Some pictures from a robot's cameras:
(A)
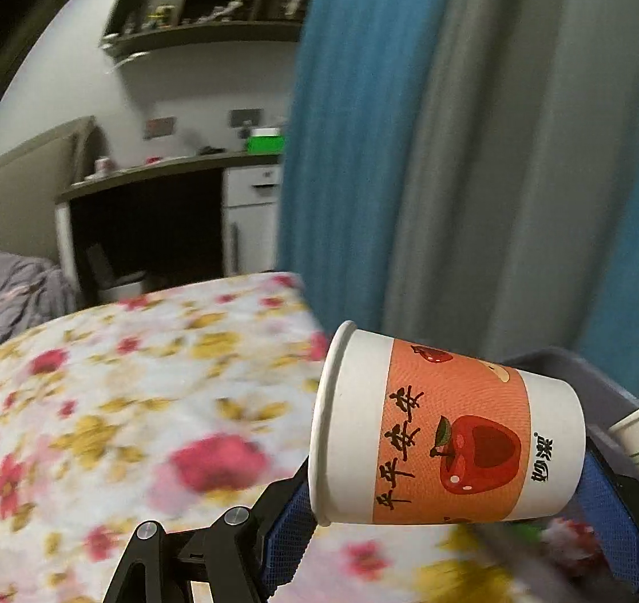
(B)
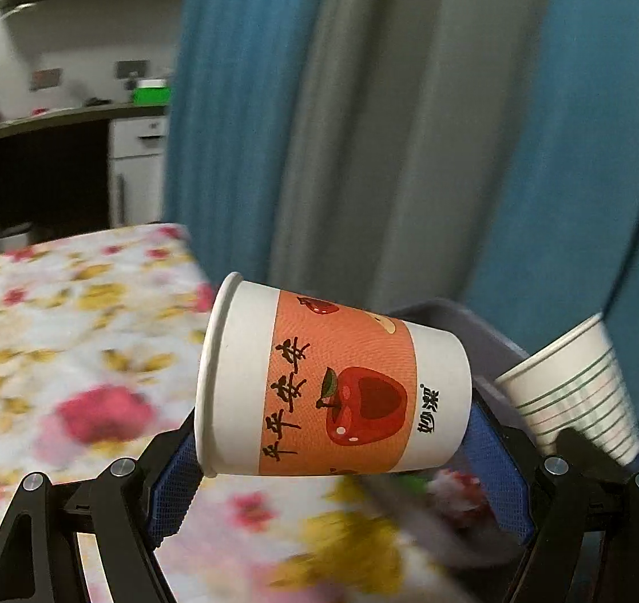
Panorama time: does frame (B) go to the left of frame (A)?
No

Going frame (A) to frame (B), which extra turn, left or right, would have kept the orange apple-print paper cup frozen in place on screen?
Left

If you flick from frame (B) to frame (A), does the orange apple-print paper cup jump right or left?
Right

